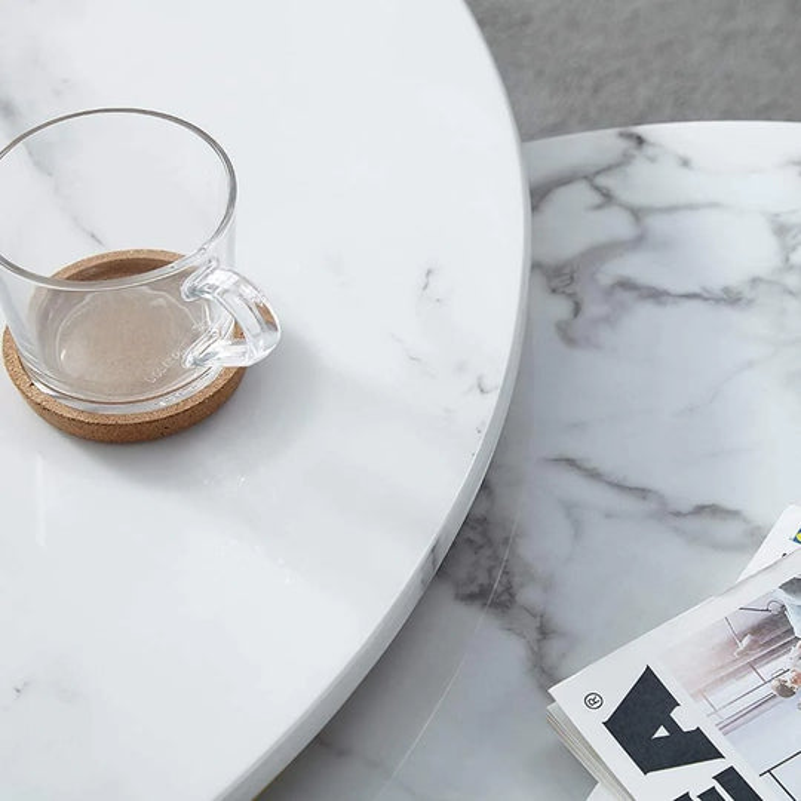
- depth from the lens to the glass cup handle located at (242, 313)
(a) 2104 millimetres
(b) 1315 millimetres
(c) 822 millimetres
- (c)
